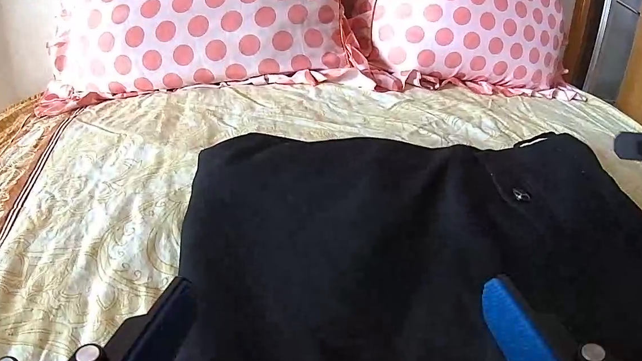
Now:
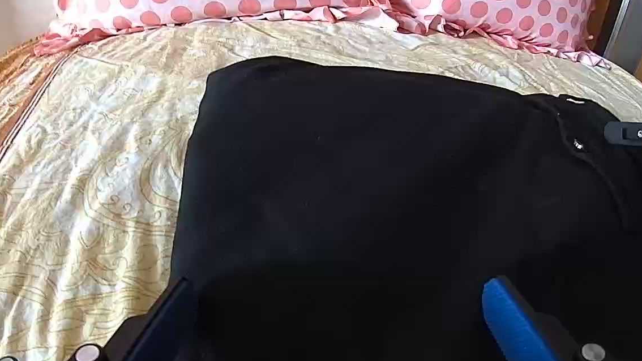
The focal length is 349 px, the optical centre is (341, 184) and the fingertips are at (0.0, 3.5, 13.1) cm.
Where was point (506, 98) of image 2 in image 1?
[462, 156]
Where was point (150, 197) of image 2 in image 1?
[157, 265]
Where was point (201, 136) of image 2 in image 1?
[196, 209]
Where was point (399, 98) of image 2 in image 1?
[371, 164]
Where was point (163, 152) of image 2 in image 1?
[166, 223]
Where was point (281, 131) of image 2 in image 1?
[264, 207]
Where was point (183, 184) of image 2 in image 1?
[182, 249]
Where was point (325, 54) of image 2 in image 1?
[307, 121]
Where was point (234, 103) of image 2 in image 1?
[223, 180]
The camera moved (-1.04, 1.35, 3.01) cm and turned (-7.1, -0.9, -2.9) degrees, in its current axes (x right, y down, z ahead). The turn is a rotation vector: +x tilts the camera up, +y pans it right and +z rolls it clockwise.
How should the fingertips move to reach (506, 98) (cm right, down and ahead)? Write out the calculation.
Same point in image 1: (462, 156)
Lens distortion: too large to triangulate
Depth ≈ 21.2 cm
Right of the camera ≈ 11.2 cm
Down from the camera ≈ -5.9 cm
Offset = (right, down, depth) - fingertips = (11.2, -5.9, 21.2) - (0.0, 3.5, 13.1) = (11.2, -9.4, 8.1) cm
Would the fingertips close on that exact spot? no
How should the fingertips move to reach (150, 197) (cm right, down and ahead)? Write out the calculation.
Same point in image 1: (157, 265)
Lens distortion: too large to triangulate
Depth ≈ 16.9 cm
Right of the camera ≈ -10.3 cm
Down from the camera ≈ 0.7 cm
Offset = (right, down, depth) - fingertips = (-10.3, 0.7, 16.9) - (0.0, 3.5, 13.1) = (-10.3, -2.8, 3.8) cm
Would the fingertips close on that exact spot? no
